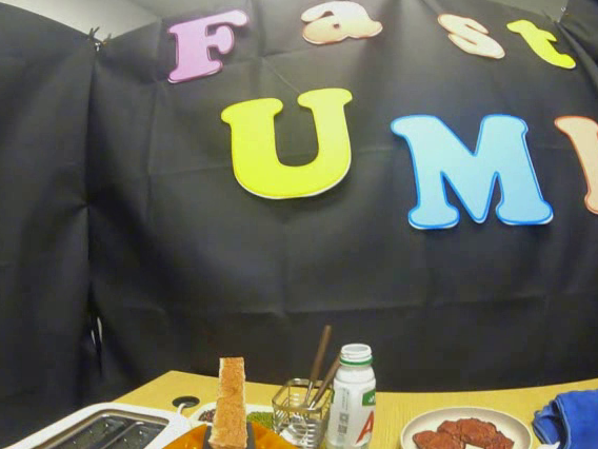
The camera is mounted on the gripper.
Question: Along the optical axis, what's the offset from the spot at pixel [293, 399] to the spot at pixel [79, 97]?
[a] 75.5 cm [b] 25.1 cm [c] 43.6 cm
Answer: c

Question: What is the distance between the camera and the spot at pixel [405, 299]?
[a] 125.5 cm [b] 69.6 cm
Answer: b

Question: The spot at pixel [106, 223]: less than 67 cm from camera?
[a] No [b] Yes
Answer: a

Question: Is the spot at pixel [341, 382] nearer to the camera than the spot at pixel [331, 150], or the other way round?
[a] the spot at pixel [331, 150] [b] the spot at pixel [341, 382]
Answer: b

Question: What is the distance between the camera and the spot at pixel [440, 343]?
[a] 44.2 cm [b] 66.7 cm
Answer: b

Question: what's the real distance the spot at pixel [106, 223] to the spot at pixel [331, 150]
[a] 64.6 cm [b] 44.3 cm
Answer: a

